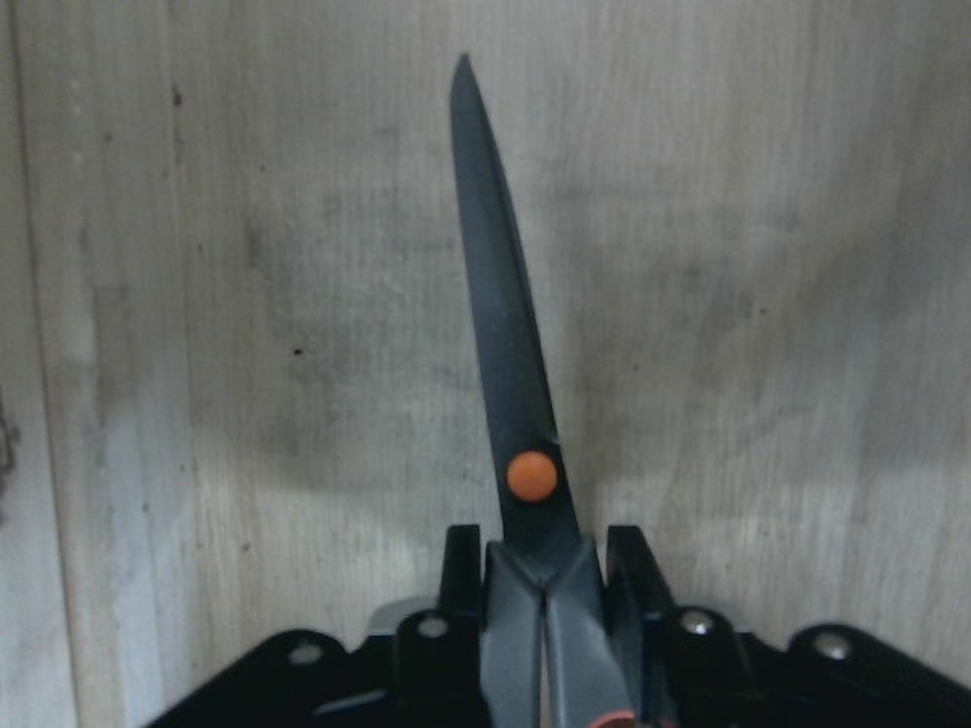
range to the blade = 0.140 metres
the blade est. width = 0.012 metres
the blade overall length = 0.100 metres
